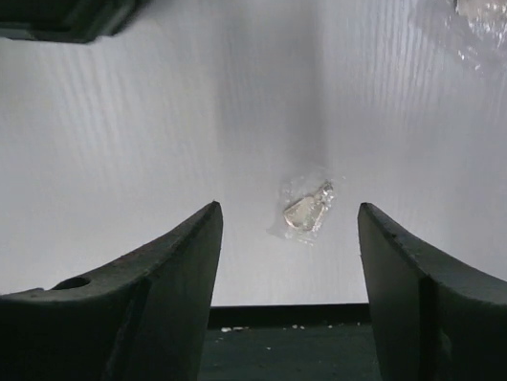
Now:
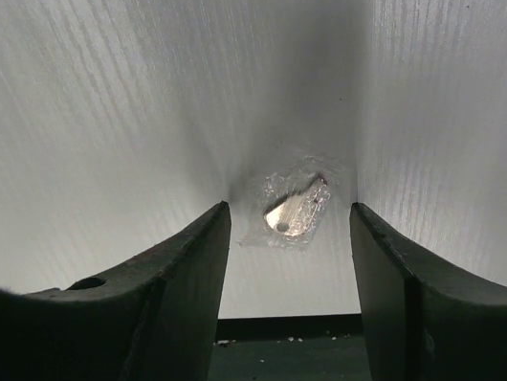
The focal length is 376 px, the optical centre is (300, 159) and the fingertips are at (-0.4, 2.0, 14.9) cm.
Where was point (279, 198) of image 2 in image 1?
[296, 199]
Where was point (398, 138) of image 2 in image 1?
[383, 157]
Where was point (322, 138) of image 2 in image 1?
[330, 154]
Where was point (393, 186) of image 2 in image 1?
[380, 193]
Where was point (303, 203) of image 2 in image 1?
[314, 203]
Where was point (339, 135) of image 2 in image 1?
[342, 153]
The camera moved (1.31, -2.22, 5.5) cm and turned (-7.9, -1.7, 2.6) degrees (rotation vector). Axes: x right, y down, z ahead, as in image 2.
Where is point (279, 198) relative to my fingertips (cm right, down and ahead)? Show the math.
Match in image 1: (296, 199)
Lens distortion: small
With the camera's turn undone = (296, 199) rotated by (7.9, 1.7, -2.6) degrees = (308, 147)
Shift in y = 147 - 198 = -51 px
Pixels from centre = 147 - 159 = -12 px
Depth = (focal length · move down - pixels from centre · move ahead) / shift = (376 · (-2.22) - (-12) · 5.5) / (-51) = (-834.72 - (-66)) / (-51) = -768.72 / (-51) = 15.1 cm
Right of the camera = (x - centre x) · depth / focal length = (279 - 300) · 15.1 / 376 = -0.8 cm
Down from the camera = (y - centre y) · depth / focal length = (198 - 159) · 15.1 / 376 = 1.6 cm
Offset = (right, down, depth) - fingertips = (-0.8, 1.6, 15.1) - (-0.4, 2.0, 14.9) = (-0.4, -0.4, 0.2) cm
Between the fingers? yes
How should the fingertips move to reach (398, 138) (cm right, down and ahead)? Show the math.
Match in image 1: (383, 157)
Lens distortion: small
With the camera's turn undone = (383, 157) rotated by (7.9, 1.7, -2.6) degrees = (394, 100)
Shift in y = 100 - 138 = -38 px
Pixels from centre = 100 - 159 = -59 px
Depth = (focal length · move down - pixels from centre · move ahead) / shift = (376 · (-2.22) - (-59) · 5.5) / (-38) = (-834.72 - (-324.5)) / (-38) = -510.22 / (-38) = 13.4 cm
Right of the camera = (x - centre x) · depth / focal length = (398 - 300) · 13.4 / 376 = 3.5 cm
Down from the camera = (y - centre y) · depth / focal length = (138 - 159) · 13.4 / 376 = -0.7 cm
Offset = (right, down, depth) - fingertips = (3.5, -0.7, 13.4) - (-0.4, 2.0, 14.9) = (3.9, -2.7, -1.5) cm
Between the fingers? no
